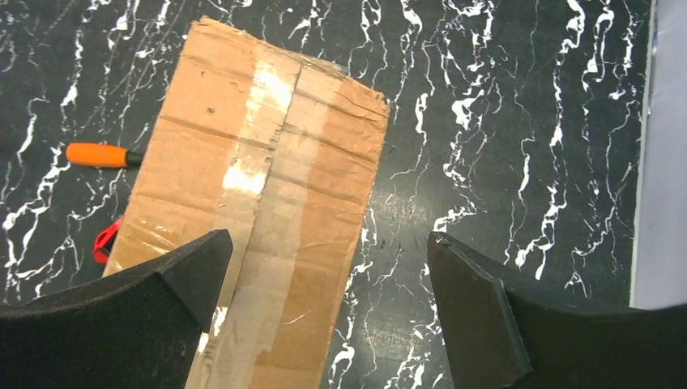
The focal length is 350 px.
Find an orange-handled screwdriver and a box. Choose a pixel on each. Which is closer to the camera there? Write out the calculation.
Orange-handled screwdriver: at (91, 154), depth ≈ 39.4 cm
Box: at (258, 169), depth ≈ 20.1 cm
Compare the depths: 20.1 < 39.4
Answer: box
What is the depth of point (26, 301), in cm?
39.6
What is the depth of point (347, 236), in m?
0.223
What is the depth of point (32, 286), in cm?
39.8
